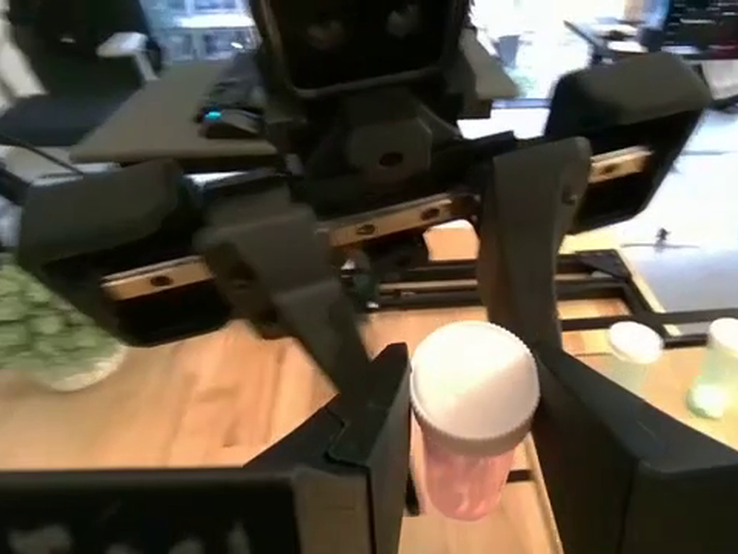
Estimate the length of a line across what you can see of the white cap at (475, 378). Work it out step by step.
Physical size ≈ 2.5 cm
Endpoints: (475, 322), (475, 454)
Size in the image = 454 − 322 = 132 px
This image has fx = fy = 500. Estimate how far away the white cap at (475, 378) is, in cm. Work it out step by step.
Distance = focal length × physical size ÷ size in the image = 500 × 2.5 ÷ 132 = 9.5 cm
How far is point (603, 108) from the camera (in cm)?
15.1
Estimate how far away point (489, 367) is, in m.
0.096
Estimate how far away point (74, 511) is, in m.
0.036
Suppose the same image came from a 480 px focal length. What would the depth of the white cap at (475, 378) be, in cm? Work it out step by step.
Distance = focal length × physical size ÷ size in the image = 480 × 2.5 ÷ 132 = 9.1 cm
